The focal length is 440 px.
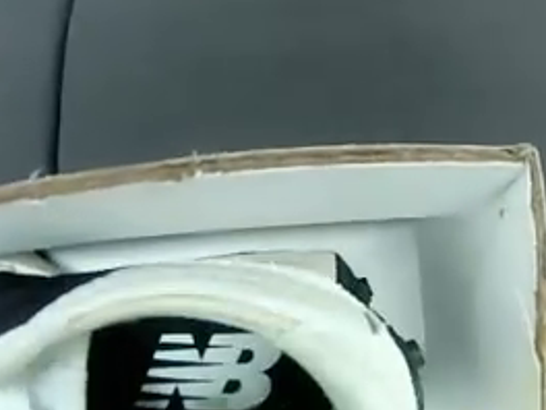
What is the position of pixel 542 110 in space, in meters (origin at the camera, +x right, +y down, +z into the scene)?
(0.146, -0.058, 0.206)

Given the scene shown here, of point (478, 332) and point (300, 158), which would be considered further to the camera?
point (478, 332)

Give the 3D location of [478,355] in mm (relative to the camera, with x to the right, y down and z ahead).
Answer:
(68, 50, 128)

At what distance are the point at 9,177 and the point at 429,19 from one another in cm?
24.1

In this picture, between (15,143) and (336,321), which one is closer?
(336,321)

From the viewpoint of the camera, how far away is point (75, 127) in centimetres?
21.0

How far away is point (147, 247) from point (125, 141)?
0.06 meters

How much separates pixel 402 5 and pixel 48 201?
199mm

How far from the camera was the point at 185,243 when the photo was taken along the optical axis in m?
0.19

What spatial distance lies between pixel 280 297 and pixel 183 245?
0.10 metres

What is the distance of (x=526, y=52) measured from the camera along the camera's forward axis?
21.1 cm

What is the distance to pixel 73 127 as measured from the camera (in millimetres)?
210

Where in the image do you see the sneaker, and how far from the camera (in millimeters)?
[342,386], 86 millimeters

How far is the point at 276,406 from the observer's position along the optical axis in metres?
0.14

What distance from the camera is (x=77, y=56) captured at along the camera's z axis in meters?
0.22

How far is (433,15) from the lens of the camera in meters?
0.21

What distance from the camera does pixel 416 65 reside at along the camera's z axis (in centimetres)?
21.0

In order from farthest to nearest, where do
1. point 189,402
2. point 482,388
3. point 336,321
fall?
point 189,402 → point 482,388 → point 336,321
